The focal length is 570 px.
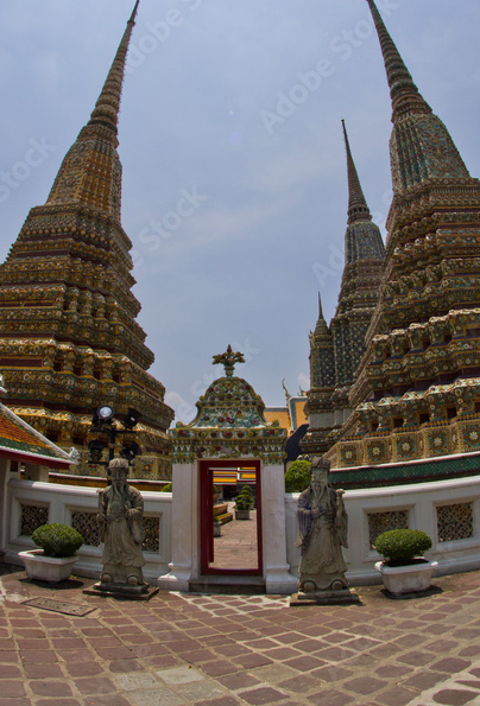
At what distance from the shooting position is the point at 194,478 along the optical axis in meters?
8.76

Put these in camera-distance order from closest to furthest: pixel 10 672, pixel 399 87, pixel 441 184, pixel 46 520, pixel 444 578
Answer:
pixel 10 672 < pixel 444 578 < pixel 46 520 < pixel 441 184 < pixel 399 87

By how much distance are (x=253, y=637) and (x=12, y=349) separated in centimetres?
1455

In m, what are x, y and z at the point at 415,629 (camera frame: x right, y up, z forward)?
(1.67, -2.56, 5.88)

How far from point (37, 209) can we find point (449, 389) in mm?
16754

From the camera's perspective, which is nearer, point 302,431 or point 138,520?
point 138,520

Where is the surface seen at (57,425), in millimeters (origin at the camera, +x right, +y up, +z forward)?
(-5341, -2004, 17335)

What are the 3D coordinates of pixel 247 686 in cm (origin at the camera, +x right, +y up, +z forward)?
(6, -247, 478)

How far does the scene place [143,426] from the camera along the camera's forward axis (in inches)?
797

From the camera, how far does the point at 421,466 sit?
496 inches

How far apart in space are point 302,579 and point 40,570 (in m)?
3.63

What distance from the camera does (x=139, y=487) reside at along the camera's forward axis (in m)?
15.4

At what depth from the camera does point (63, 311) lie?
1949 centimetres

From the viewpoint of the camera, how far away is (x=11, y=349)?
18361 mm

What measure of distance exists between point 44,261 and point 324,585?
16407mm

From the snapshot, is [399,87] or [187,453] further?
[399,87]

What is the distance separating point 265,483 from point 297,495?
52 centimetres

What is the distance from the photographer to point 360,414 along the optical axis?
714 inches

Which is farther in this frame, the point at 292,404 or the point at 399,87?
the point at 292,404

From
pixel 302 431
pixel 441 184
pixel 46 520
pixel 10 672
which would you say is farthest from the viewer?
pixel 302 431

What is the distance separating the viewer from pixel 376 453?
14.2 meters

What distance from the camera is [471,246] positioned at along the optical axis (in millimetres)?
17682

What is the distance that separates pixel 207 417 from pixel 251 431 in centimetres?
74
